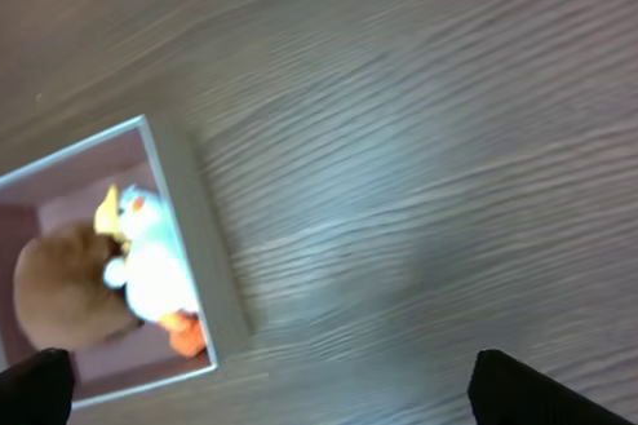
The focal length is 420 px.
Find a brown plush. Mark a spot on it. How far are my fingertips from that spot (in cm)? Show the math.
Where the fingertips would meet: at (264, 374), depth ≈ 9.5 cm
Brown plush: at (71, 311), depth ≈ 34.4 cm
Forward = object depth - fingertip depth = 34.4 - 9.5 = 24.9 cm
Right of the fingertips ≈ -15.9 cm
Down from the fingertips ≈ 4.0 cm
Total distance = sqrt(forward^2 + right^2 + down^2) = sqrt(24.9^2 + (-15.9)^2 + 4.0^2) = 29.8 cm
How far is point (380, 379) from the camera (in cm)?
34.9
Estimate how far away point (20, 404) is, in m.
0.077
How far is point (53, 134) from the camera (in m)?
0.437
